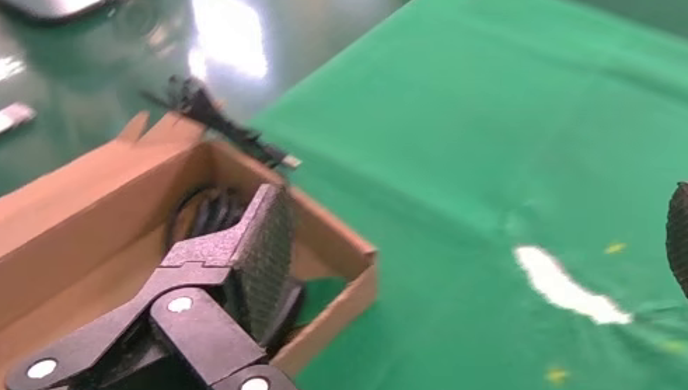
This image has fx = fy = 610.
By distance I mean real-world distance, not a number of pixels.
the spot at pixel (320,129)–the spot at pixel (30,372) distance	47 centimetres
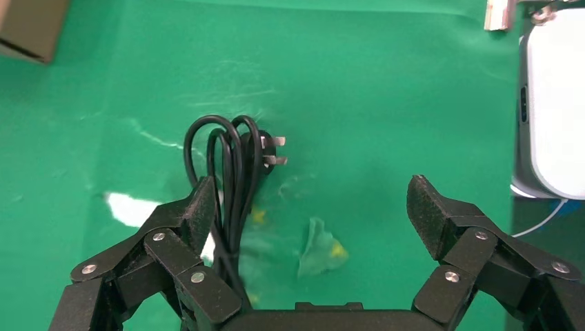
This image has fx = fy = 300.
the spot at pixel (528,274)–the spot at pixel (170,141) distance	24 centimetres
